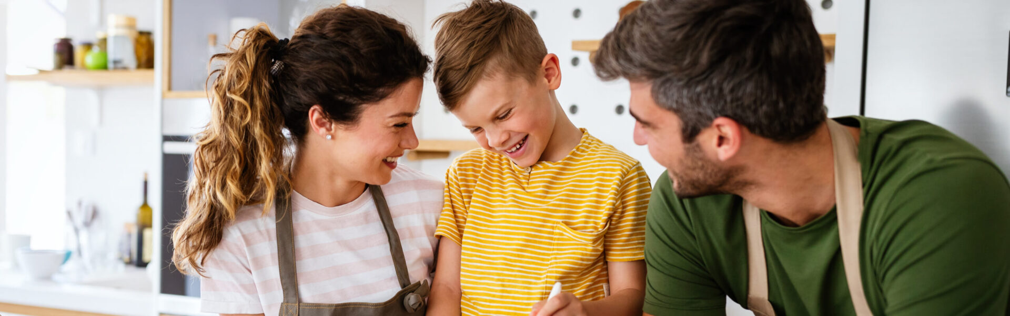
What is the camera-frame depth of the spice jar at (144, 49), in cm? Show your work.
Opposite edges: (144, 30), (144, 68)
Actual size parallel to the image plane ≈ 15.2 cm
Apparent size = 68 − 30 = 38 px
Focal length ≈ 730 px
Depth = focal length × actual size / apparent size = 730 × 15.2 / 38 = 292.0 cm
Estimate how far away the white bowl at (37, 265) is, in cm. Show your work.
Opposite edges: (15, 252), (65, 256)
Actual size parallel to the image plane ≈ 20.2 cm
Apparent size = √((65 − 15)² + (256 − 252)²) = 50 px
Depth = focal length × actual size / apparent size = 730 × 20.2 / 50 = 294.9 cm
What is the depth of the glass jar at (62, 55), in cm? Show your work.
Opposite edges: (63, 37), (64, 68)
Actual size parallel to the image plane ≈ 13.2 cm
Apparent size = √((64 − 63)² + (68 − 37)²) = 31 px
Depth = focal length × actual size / apparent size = 730 × 13.2 / 31 = 310.8 cm
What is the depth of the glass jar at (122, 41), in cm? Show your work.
Opposite edges: (122, 14), (122, 69)
Actual size parallel to the image plane ≈ 21.6 cm
Apparent size = 69 − 14 = 55 px
Depth = focal length × actual size / apparent size = 730 × 21.6 / 55 = 286.7 cm
